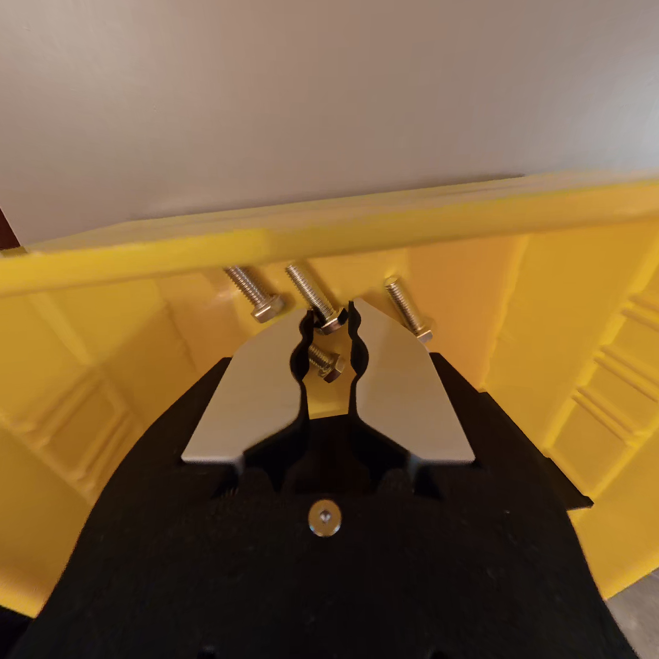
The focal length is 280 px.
Between point (652, 274) and the yellow bin at (321, 235), the more distant from the lens is point (652, 274).
Comparing the short bolt at (326, 363) and point (499, 644), the more distant object is the short bolt at (326, 363).
From where the picture was taken, point (357, 414) is about 0.074 m away.
In camera coordinates, point (327, 378) has a depth of 0.154 m.
